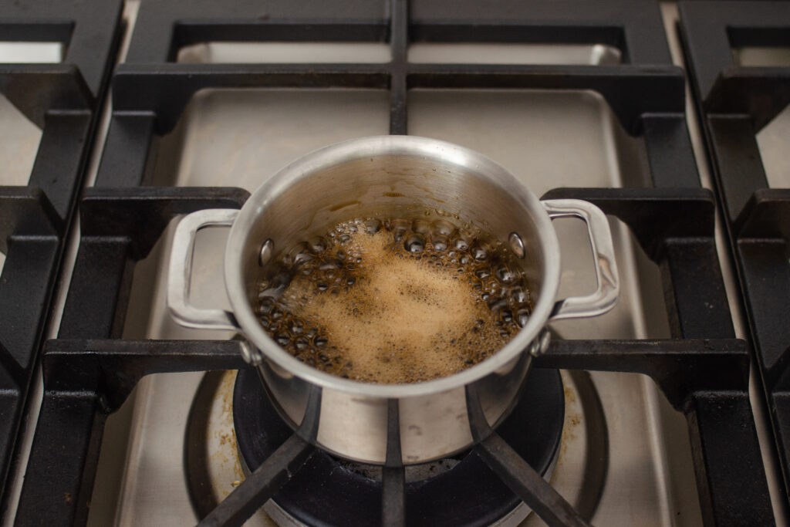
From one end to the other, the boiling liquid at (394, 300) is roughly 14.3 centimeters.
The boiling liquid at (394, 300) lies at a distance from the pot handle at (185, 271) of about 11.9 centimeters.
